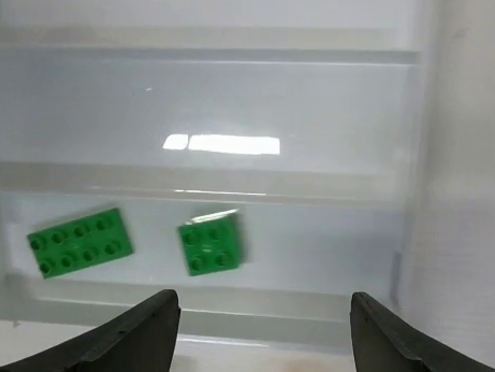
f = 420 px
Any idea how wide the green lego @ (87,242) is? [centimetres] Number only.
3.1
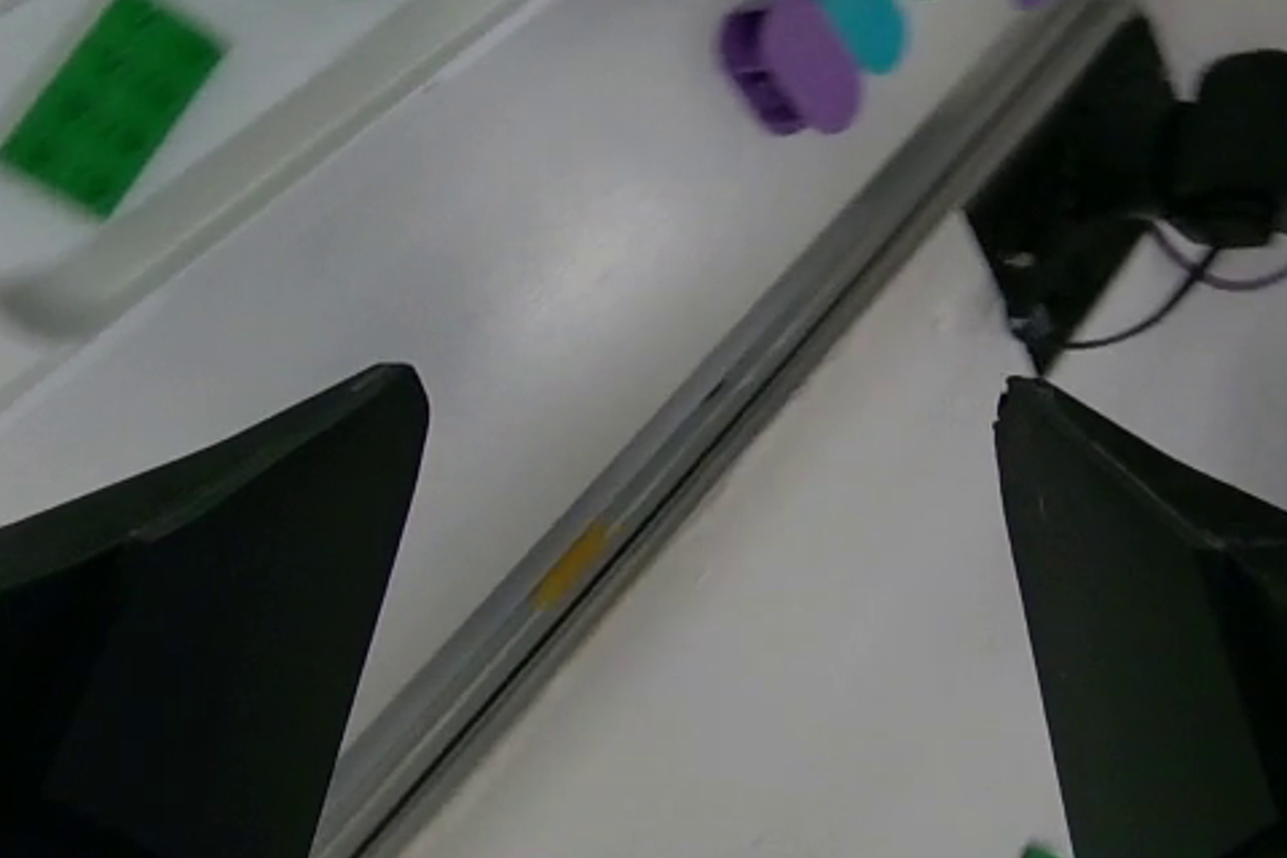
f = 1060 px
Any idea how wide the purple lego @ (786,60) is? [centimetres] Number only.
4.6
